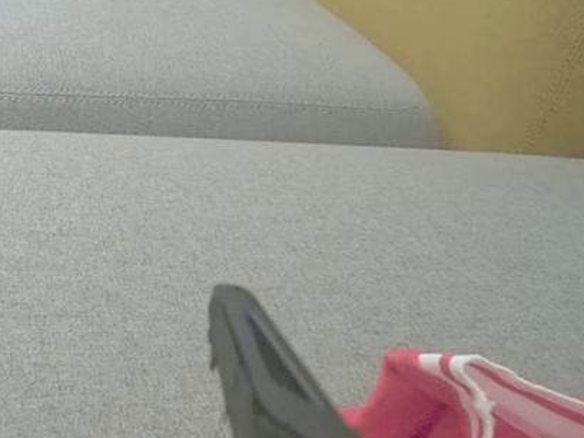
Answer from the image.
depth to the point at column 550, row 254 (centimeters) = 44.4
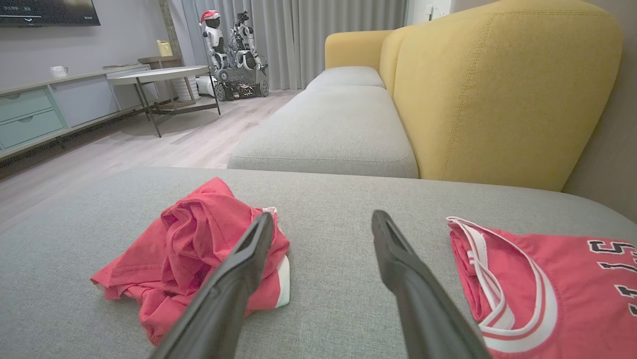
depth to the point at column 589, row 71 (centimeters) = 41.7
